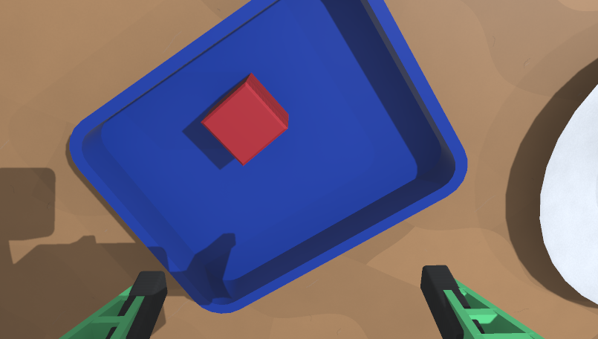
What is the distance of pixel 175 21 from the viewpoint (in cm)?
22.4

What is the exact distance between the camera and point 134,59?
0.755ft

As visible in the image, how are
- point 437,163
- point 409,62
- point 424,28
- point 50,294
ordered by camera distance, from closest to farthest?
point 409,62 < point 424,28 < point 437,163 < point 50,294

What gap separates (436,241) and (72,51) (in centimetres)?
23.1

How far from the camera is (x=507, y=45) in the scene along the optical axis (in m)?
0.229

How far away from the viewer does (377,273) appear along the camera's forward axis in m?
0.279

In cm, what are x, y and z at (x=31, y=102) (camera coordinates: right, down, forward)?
(-14.5, -3.6, 23.8)

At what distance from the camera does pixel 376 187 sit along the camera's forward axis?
0.834 ft

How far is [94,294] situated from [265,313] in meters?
0.110

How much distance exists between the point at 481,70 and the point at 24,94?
24.3 centimetres

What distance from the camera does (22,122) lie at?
242mm

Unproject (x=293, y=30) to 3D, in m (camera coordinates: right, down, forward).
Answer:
(-0.003, -0.070, 0.223)

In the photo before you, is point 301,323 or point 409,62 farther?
point 301,323

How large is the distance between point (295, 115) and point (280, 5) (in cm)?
5.6

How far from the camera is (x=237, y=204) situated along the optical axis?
257 mm

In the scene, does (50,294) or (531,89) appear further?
(50,294)

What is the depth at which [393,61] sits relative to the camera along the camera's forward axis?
22.9cm
